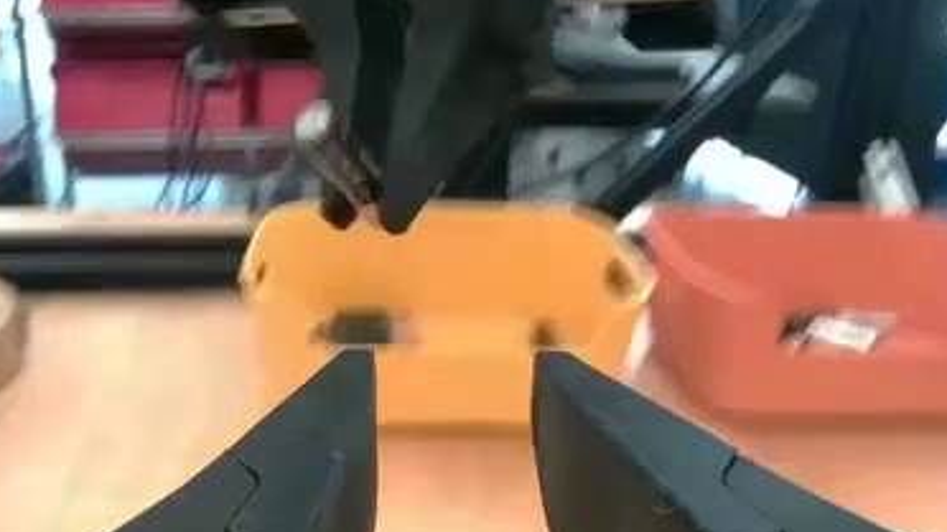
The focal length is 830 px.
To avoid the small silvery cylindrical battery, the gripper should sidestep right.
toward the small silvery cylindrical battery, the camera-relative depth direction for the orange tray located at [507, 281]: closer
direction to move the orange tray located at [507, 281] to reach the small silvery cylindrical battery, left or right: left
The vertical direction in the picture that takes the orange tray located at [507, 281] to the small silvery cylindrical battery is up.
